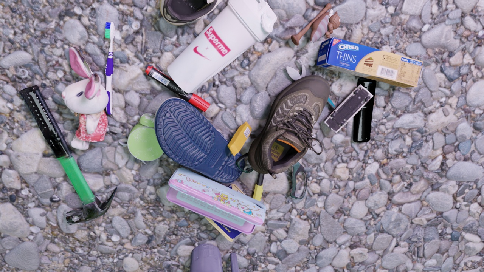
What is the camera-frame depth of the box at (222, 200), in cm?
73.6
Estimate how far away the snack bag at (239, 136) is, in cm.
74.0
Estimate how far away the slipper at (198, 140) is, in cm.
73.0
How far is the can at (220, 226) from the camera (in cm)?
82.6
